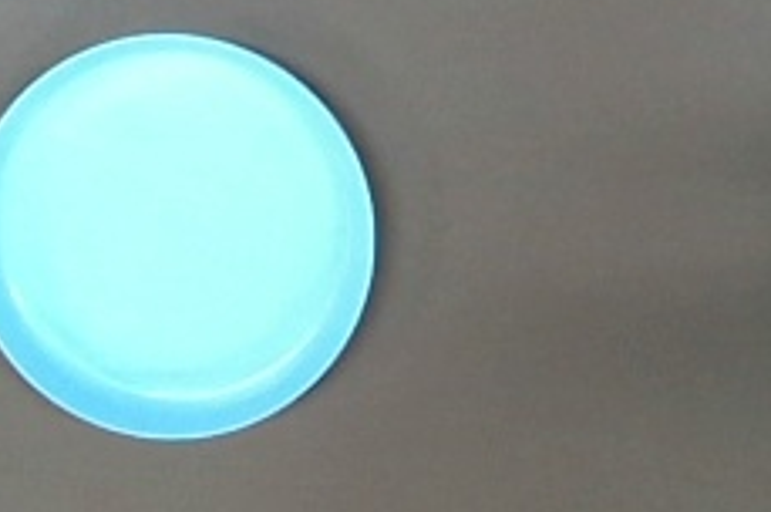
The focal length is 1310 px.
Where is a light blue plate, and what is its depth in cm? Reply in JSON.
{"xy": [166, 193], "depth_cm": 60.3}
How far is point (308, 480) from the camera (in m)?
0.619
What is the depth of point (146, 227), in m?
0.604
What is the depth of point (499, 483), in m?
0.618
